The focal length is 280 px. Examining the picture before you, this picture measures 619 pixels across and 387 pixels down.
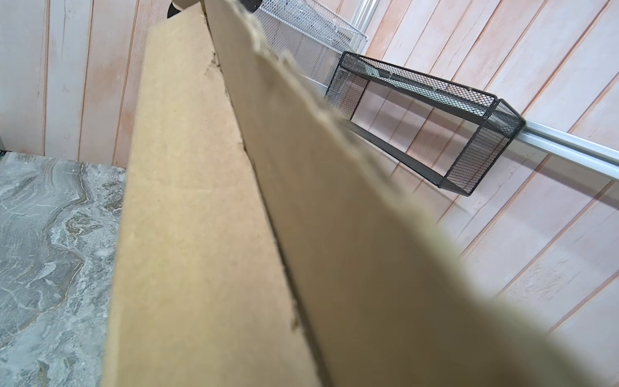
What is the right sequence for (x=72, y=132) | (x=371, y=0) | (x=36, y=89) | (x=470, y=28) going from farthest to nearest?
(x=371, y=0), (x=470, y=28), (x=72, y=132), (x=36, y=89)

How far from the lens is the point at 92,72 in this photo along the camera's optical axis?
0.502 meters

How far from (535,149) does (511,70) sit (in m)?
0.142

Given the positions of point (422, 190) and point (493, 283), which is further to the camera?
point (422, 190)

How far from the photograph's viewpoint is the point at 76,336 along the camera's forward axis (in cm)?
26.1

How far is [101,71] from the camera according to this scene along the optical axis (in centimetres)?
51.1

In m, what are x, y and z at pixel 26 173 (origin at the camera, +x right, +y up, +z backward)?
(-0.486, 0.032, -0.397)

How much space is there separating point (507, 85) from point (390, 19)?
1.069 ft

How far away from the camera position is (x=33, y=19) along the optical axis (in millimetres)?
419

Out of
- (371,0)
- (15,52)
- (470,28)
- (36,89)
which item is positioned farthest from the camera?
(371,0)

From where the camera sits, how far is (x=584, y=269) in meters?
0.472

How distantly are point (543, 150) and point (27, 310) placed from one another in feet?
2.320

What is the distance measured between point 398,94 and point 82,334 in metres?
0.730

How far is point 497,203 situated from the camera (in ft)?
1.808

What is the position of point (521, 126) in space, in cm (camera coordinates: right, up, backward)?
(31.5, 9.6, -49.1)

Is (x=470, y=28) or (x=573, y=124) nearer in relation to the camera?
(x=573, y=124)

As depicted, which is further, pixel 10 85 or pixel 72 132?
pixel 72 132

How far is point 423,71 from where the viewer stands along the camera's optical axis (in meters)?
0.671

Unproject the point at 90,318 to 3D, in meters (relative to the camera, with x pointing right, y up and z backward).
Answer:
(-0.254, -0.136, -0.282)

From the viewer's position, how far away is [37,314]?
25.5 centimetres

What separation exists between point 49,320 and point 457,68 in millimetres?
775

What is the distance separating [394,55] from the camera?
72.6cm

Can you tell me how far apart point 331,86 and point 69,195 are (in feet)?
1.866
